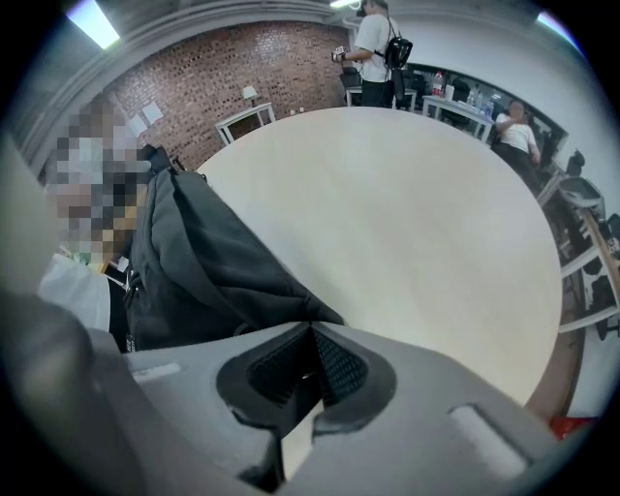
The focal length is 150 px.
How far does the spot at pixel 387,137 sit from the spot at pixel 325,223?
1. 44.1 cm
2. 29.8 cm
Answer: 2. 29.8 cm
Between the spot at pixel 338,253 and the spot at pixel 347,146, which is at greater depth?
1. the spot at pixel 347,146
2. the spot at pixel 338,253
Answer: 1. the spot at pixel 347,146
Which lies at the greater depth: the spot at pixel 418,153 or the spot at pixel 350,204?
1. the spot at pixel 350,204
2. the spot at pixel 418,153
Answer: 2. the spot at pixel 418,153
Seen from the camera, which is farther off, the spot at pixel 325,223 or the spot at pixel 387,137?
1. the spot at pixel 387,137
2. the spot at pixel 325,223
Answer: 1. the spot at pixel 387,137
